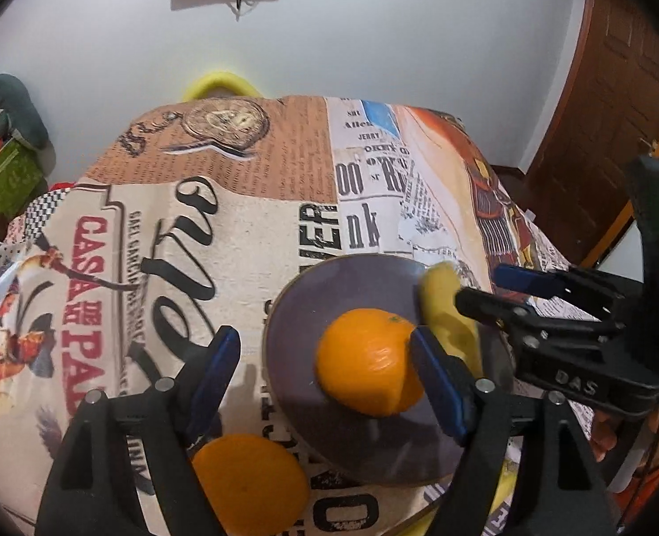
How far away from the viewer does the spot at (531, 201) sit?
a. 956mm
b. 1554mm
=> b
Depth estimate for the spot at (520, 183), please.
a. 1678mm
b. 2731mm
=> a
What's the depth to the spot at (234, 190)?
a. 76mm
b. 273mm
c. 144mm
d. 40mm
=> b
Could you tell me how far apart the spot at (182, 170) and the spot at (234, 190) really are?
a. 66mm
b. 30mm
c. 14mm
=> a
quick check: the spot at (248, 43) or the spot at (240, 192) closer to cam?
a. the spot at (240, 192)
b. the spot at (248, 43)
=> a
Quick one: depth of the spot at (534, 317)?
a. 199mm
b. 105mm
=> b
